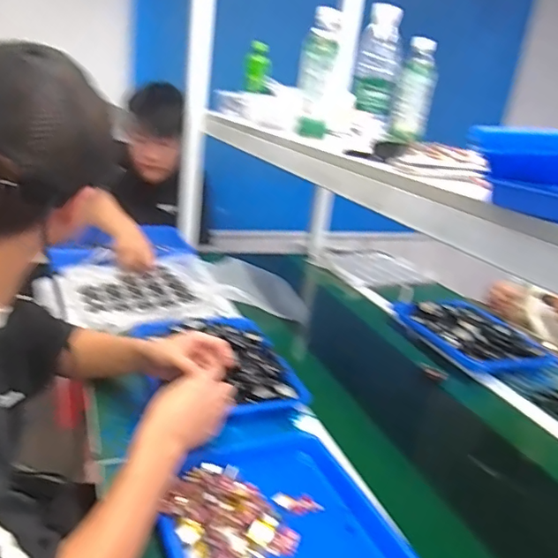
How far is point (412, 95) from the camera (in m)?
1.052
